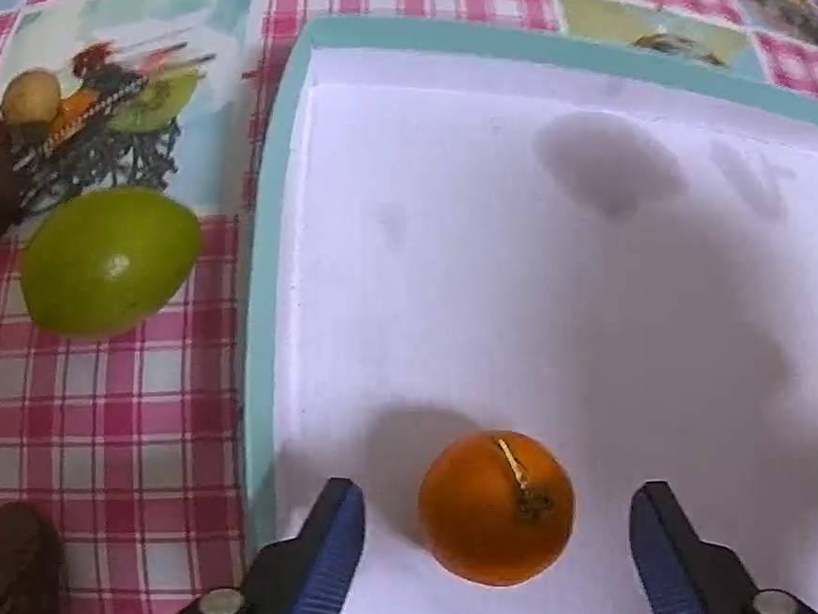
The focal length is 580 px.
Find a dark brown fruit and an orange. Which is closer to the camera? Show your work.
Dark brown fruit: pixel (22, 561), depth ≈ 9.5 cm
Orange: pixel (494, 497), depth ≈ 11.9 cm
Compare the depths: 9.5 < 11.9
Answer: dark brown fruit
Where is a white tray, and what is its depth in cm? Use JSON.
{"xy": [647, 263], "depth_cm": 19.2}
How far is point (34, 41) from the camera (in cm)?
16.5
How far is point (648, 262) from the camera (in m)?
0.193
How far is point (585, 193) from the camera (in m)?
0.197
